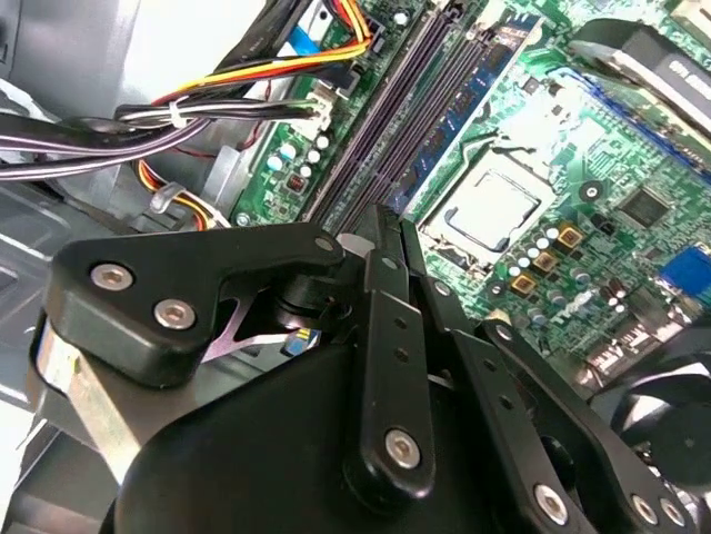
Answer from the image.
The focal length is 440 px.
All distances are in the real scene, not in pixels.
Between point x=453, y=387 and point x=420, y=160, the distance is 11.5cm.
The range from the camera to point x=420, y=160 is 18.6cm.
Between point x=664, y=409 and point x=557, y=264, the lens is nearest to point x=664, y=409.
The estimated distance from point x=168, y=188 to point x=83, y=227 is 7.3cm.
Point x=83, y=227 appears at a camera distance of 25.5cm.
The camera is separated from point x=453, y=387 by 9.5cm.
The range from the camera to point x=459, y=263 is 25.3cm.
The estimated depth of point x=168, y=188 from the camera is 22.4cm.
